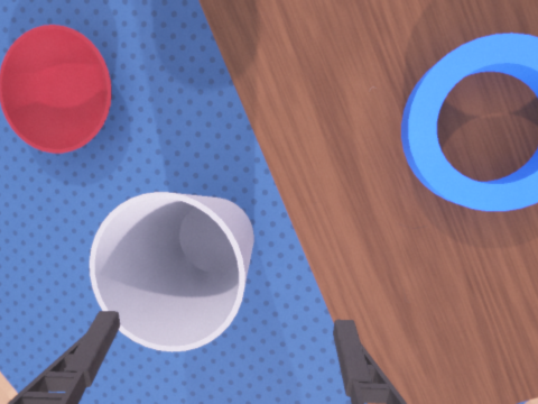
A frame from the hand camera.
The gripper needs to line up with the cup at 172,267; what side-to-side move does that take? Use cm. 5.5 centimetres left, approximately.
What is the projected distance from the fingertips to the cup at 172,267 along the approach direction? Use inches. The cup at 172,267: 4.9 inches.
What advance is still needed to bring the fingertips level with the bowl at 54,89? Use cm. Close to 20.1 centimetres.
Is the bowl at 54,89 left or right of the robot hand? From what I can see, left.
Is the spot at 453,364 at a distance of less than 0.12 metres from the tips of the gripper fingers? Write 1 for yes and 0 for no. 0
